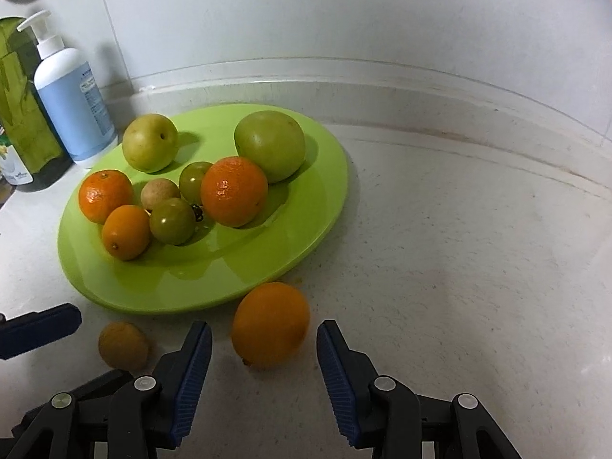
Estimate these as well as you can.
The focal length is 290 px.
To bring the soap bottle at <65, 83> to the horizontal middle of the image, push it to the right.
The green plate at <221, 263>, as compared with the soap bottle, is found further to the right in the image.
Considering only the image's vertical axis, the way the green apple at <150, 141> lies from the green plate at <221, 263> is up.
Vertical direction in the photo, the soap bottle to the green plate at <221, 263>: down.
